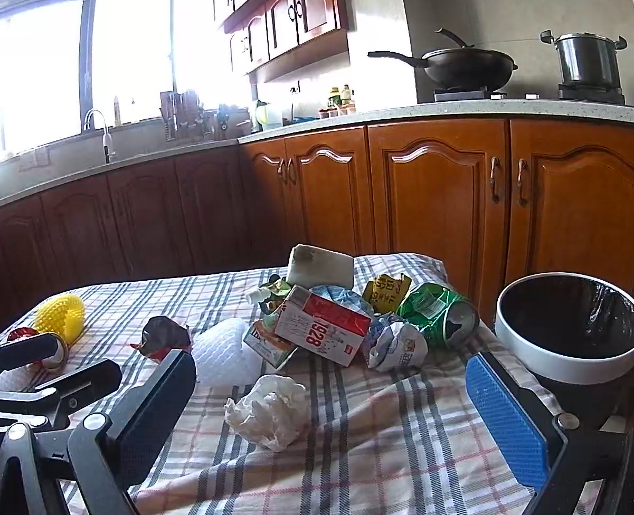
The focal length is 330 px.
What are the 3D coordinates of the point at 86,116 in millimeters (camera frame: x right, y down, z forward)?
(-1457, -884, 1523)

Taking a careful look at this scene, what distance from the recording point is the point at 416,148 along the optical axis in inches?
32.82

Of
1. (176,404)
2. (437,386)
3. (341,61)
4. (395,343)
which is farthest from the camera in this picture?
(341,61)

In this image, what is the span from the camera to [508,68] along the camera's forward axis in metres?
0.774

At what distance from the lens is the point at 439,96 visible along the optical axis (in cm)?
90.5

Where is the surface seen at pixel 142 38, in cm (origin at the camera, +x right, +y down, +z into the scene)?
(-125.3, -154.1, 166.4)

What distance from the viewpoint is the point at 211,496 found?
6.97 inches

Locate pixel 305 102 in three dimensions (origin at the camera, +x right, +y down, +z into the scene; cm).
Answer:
(-8.1, -99.7, 192.0)

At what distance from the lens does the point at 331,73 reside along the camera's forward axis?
66.15 inches

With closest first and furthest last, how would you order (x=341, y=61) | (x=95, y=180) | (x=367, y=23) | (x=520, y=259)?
(x=520, y=259) < (x=367, y=23) < (x=95, y=180) < (x=341, y=61)

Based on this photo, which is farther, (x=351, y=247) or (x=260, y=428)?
(x=351, y=247)

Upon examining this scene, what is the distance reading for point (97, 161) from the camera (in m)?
1.561

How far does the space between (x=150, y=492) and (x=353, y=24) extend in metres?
1.592

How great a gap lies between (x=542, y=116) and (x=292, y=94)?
5.869 ft

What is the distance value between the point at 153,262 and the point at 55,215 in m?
0.569

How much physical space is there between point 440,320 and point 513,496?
0.606 feet

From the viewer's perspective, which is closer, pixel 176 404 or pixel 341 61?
pixel 176 404

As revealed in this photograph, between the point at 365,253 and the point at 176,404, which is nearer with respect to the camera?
the point at 176,404

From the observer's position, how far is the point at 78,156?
4.879 feet

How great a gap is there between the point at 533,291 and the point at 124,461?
46.6 centimetres

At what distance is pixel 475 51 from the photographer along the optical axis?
0.742 meters

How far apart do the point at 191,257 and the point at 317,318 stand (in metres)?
1.443

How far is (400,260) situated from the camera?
52.5 cm
